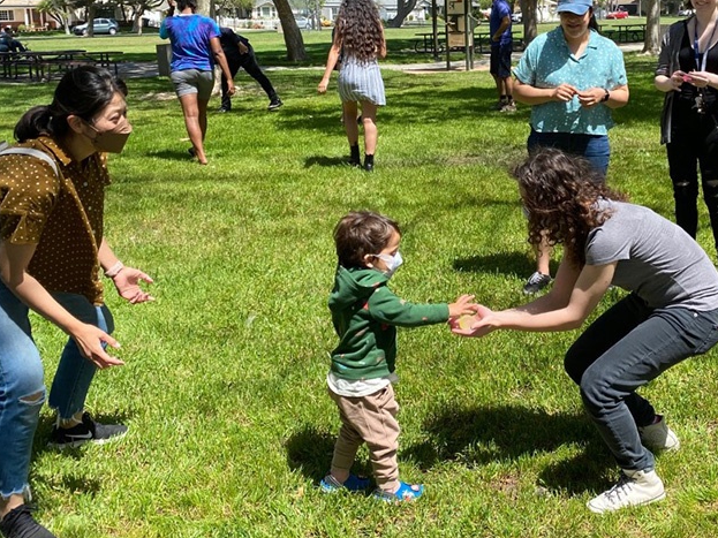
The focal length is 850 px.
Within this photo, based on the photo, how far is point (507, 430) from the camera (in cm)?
379

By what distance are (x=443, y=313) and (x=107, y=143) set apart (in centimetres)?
133

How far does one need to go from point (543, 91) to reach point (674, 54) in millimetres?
927

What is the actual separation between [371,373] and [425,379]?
1.22m

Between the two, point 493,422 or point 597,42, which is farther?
point 597,42

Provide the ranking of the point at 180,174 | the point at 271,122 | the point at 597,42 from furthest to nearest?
the point at 271,122
the point at 180,174
the point at 597,42

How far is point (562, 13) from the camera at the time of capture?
480 cm

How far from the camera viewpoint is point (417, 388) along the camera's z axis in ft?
13.7

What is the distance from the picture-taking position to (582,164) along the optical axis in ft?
10.0

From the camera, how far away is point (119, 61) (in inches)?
1105

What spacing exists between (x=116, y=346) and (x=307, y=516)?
0.95m

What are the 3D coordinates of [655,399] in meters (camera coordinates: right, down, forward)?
(1.39, 0.61, 3.97)

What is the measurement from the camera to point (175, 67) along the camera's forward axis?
966 centimetres

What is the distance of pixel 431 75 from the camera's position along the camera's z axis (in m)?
20.5

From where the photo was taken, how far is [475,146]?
405 inches

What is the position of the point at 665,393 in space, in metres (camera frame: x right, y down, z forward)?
(1.45, 0.59, 4.01)

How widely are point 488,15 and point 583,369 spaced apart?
481 inches

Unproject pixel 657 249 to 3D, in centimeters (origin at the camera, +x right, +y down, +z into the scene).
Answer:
(107, -7, 304)

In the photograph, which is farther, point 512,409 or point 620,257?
point 512,409

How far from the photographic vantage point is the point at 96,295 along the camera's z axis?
339 centimetres

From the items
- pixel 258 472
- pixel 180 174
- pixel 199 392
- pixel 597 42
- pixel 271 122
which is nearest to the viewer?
pixel 258 472

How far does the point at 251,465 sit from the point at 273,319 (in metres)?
1.70

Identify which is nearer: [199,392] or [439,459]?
[439,459]
